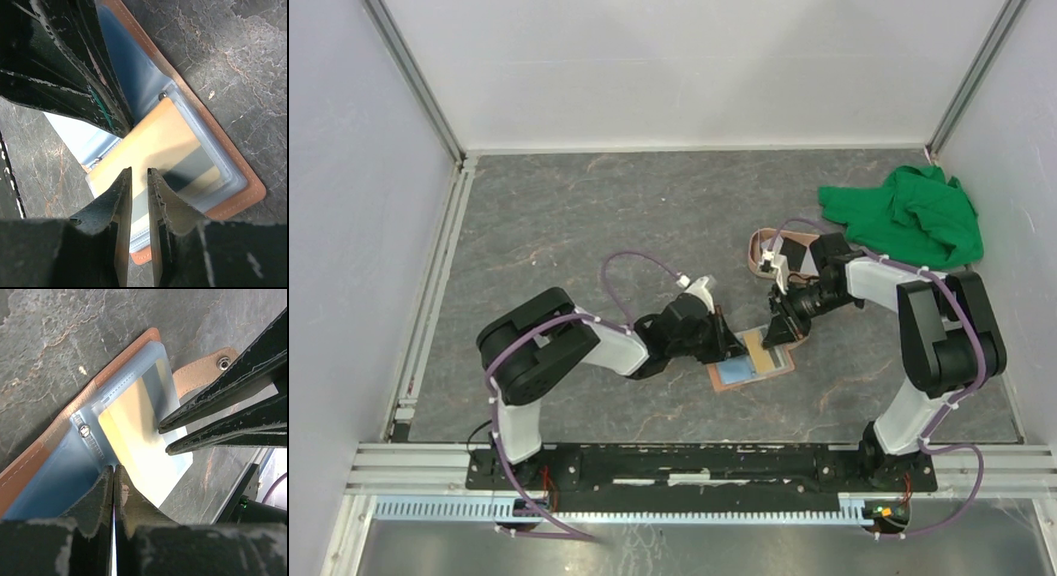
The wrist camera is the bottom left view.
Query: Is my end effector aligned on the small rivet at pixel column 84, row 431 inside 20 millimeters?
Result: No.
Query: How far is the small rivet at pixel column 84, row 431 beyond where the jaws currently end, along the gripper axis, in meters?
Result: 0.005 meters.
